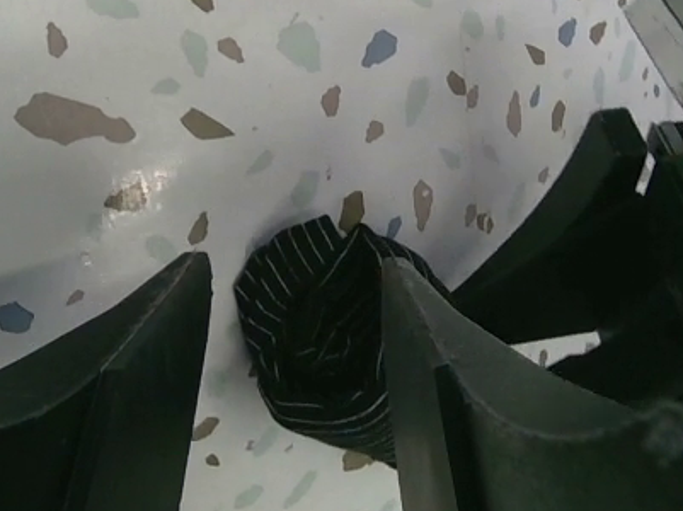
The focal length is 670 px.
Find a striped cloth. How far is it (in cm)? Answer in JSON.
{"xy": [307, 290], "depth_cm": 20.3}
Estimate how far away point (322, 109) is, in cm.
22.8
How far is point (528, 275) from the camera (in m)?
0.218
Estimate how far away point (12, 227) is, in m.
0.164
